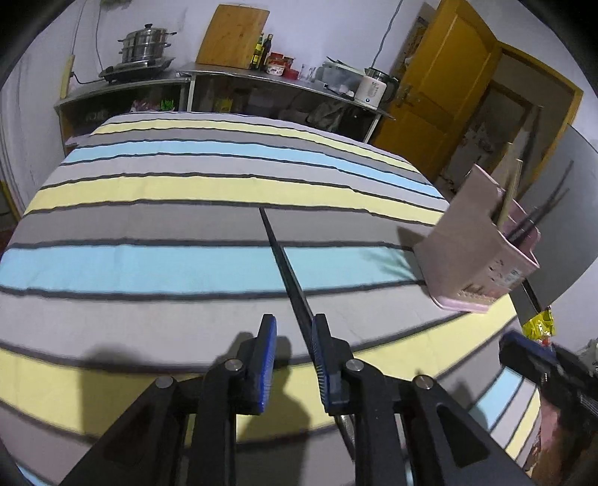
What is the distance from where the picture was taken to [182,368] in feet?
0.39

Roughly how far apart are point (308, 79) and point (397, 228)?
1.39 m

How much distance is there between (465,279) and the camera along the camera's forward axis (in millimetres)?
193

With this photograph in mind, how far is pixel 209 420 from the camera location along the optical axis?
5.0 cm

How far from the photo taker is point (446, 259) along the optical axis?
0.22 metres

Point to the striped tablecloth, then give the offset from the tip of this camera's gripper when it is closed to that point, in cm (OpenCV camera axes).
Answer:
(150, 258), offset (-11.5, -3.7, 2.5)

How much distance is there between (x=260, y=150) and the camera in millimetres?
310

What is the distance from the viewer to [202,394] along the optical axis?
6.2cm

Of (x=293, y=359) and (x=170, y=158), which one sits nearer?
(x=293, y=359)

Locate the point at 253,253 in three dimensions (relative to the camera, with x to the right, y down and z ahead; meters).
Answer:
(-0.035, -0.006, 0.190)

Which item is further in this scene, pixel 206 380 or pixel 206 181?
pixel 206 181

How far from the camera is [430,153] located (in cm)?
149.4

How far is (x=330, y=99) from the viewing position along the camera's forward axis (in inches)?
45.55

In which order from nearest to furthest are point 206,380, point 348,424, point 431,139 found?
1. point 206,380
2. point 348,424
3. point 431,139

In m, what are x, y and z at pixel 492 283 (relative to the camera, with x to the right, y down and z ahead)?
(0.227, 0.025, 0.193)

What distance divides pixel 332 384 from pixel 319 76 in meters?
1.59

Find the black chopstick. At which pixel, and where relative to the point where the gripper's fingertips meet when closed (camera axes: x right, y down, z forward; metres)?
(284, 262), offset (-0.009, -0.034, 0.062)

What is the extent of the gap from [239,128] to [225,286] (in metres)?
0.32

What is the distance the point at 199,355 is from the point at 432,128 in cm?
190.8
